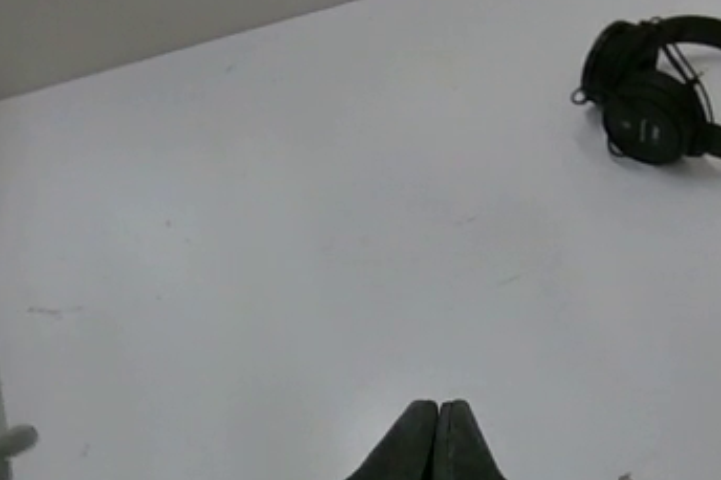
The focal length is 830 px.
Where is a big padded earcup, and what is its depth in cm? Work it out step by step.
Location: (650, 114)
Edge pixels: (605, 132), (699, 103)
Size in pixels = sqrt((699 - 605)^2 + (132 - 103)^2) = 98 px
Real size ≈ 7.1 cm
Depth = focal length * real size / size in pixels = 830 * 7.1 / 98 = 60.1 cm
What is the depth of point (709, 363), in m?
0.53
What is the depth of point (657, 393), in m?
0.52
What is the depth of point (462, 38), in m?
0.73
